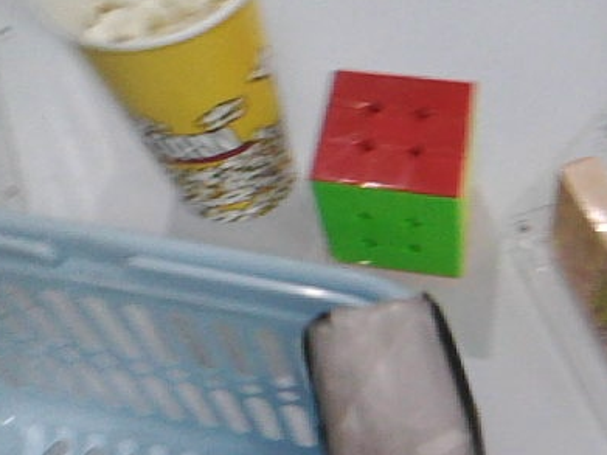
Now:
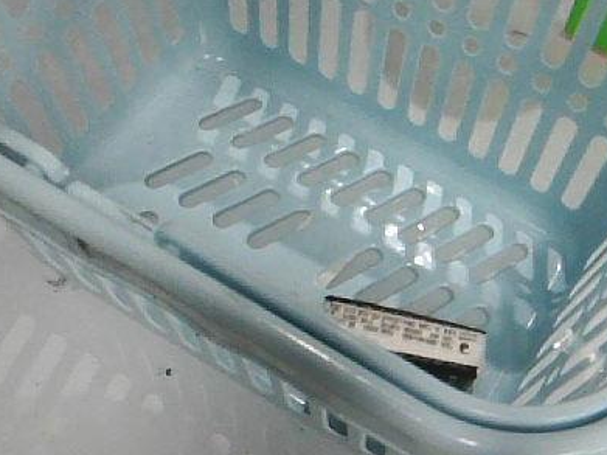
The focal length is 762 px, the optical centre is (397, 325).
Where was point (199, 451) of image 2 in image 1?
out of view
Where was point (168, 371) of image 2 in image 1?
out of view
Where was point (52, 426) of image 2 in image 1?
out of view
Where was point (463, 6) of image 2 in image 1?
[190, 365]
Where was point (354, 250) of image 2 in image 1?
out of view
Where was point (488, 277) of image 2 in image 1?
out of view
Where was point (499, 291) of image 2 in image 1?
out of view
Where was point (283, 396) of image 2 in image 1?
out of view
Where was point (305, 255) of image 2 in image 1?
out of view
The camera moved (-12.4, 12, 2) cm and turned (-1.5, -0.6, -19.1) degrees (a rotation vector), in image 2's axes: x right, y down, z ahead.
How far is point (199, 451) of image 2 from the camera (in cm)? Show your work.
Same point in image 1: out of view, so can't triangulate
Depth ≈ 36.4 cm
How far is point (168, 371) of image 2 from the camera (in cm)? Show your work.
Same point in image 1: out of view, so can't triangulate
Depth ≈ 37.8 cm
